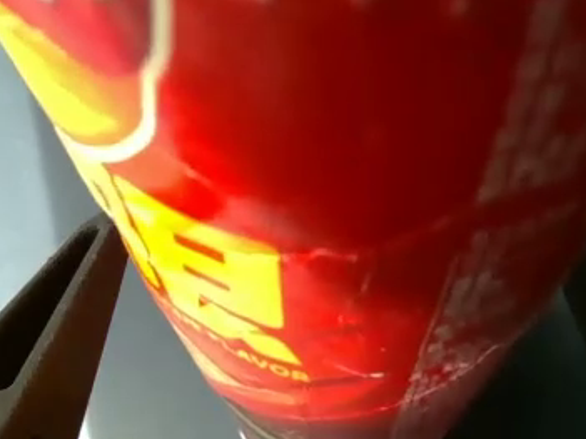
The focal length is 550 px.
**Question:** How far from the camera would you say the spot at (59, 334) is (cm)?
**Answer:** Approximately 8.7 centimetres.

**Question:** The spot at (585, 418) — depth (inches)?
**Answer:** I'd estimate 6.6 inches.

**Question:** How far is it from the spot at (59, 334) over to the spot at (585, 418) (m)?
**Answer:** Close to 0.159 metres.

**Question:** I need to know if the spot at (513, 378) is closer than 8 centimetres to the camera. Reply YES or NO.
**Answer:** NO

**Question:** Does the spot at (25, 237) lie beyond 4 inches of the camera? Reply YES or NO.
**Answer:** YES

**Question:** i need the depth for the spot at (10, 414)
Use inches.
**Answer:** 2.9 inches, roughly.

